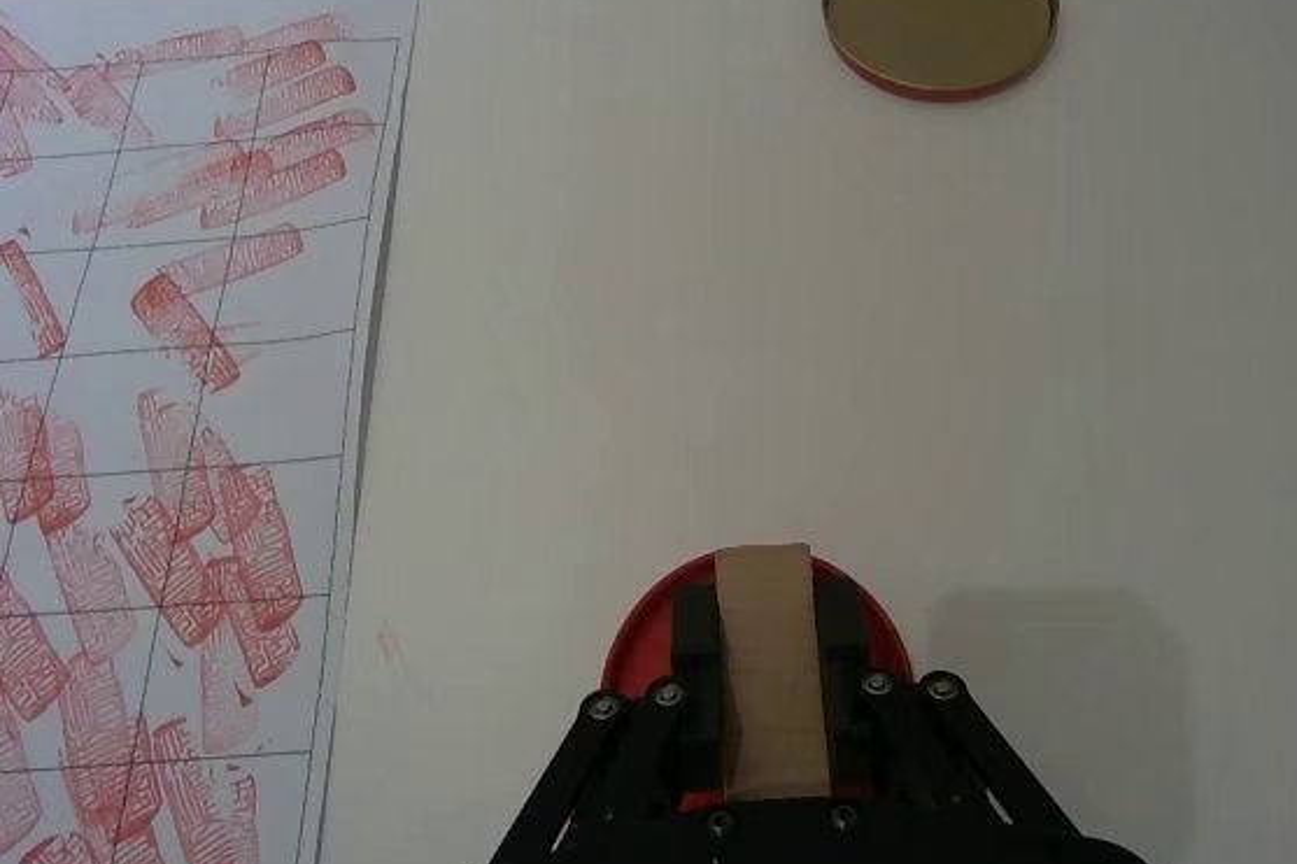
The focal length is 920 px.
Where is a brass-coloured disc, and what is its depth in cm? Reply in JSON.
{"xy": [939, 5], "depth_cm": 26.2}
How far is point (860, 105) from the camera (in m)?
0.254
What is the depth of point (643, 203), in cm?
24.5
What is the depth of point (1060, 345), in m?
0.226
